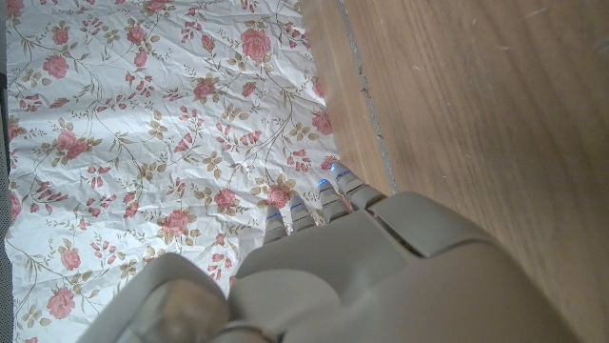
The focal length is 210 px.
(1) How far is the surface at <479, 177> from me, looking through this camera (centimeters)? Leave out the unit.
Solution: 13.6
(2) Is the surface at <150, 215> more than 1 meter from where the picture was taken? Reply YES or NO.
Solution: NO
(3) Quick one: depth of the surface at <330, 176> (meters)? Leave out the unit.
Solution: 0.520
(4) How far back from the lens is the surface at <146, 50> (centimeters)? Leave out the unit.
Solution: 57.3
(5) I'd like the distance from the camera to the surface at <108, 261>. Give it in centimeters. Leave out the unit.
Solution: 49.0
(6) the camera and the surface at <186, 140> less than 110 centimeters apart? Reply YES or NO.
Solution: YES
